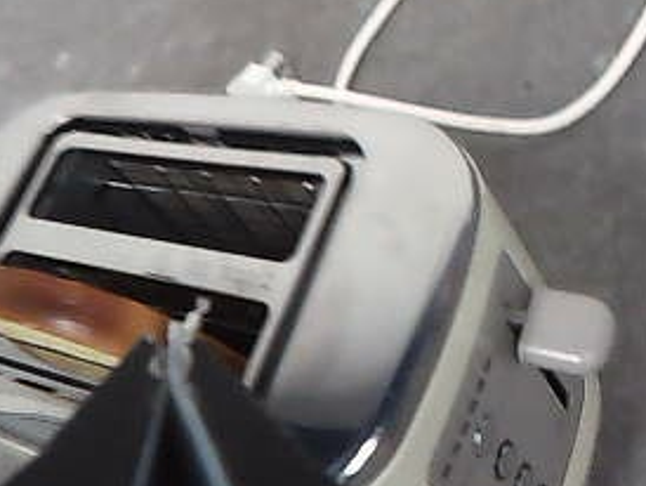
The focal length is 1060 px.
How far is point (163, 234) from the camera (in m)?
0.430
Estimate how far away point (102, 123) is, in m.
0.445
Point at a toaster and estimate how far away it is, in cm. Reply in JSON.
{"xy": [406, 274], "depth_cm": 33.3}
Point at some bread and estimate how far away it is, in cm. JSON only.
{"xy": [50, 307], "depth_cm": 36.9}
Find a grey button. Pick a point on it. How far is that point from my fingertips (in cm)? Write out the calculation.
Where the fingertips would meet: pixel (187, 358), depth ≈ 13.4 cm
Grey button: pixel (564, 333), depth ≈ 34.7 cm
Forward = object depth - fingertip depth = 34.7 - 13.4 = 21.3 cm
Right of the fingertips ≈ 12.2 cm
Down from the fingertips ≈ 3.3 cm
Distance = sqrt(forward^2 + right^2 + down^2) = sqrt(21.3^2 + 12.2^2 + 3.3^2) = 24.8 cm
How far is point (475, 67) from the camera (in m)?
0.602
